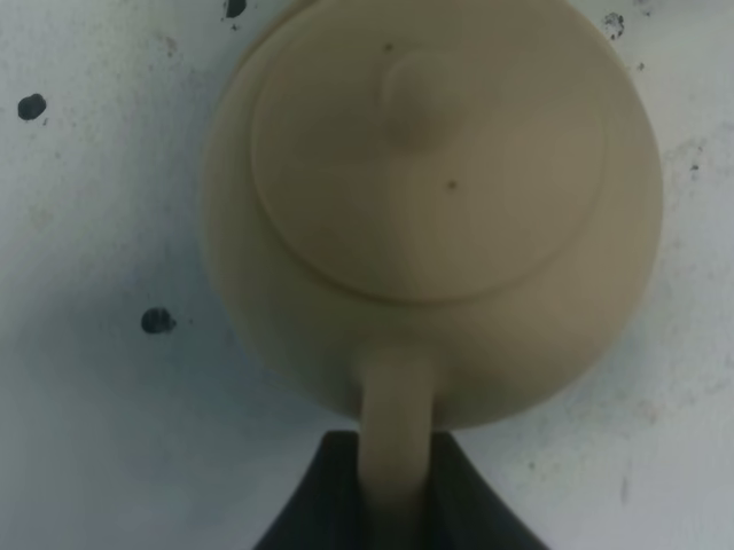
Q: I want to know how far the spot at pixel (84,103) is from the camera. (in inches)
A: 6.5 in.
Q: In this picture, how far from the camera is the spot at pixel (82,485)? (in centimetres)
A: 15.9 cm.
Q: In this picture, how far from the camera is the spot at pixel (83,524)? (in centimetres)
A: 15.8 cm.
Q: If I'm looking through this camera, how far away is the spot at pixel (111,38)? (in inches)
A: 6.5 in.
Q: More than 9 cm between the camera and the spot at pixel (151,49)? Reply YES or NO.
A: YES.
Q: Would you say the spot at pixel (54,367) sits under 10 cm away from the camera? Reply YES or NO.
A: NO.
